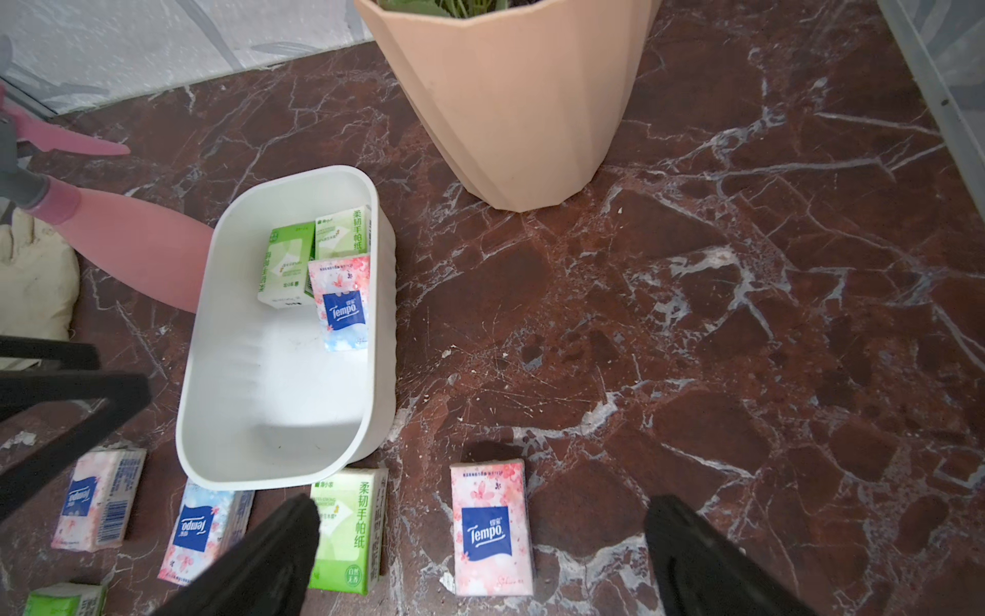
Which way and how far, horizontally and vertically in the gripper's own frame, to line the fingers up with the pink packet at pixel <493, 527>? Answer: right: 1 centimeter, then down: 14 centimeters
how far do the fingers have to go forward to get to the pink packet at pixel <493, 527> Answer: roughly 8 centimeters
